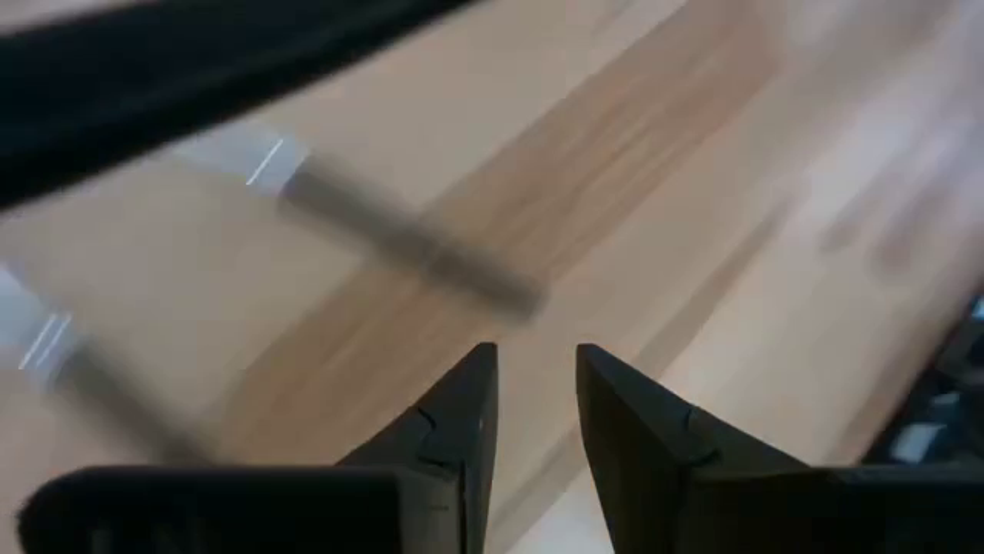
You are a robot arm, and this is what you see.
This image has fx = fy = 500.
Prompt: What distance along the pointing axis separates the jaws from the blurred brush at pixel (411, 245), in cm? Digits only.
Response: 5.0

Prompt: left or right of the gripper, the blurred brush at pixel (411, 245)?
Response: left

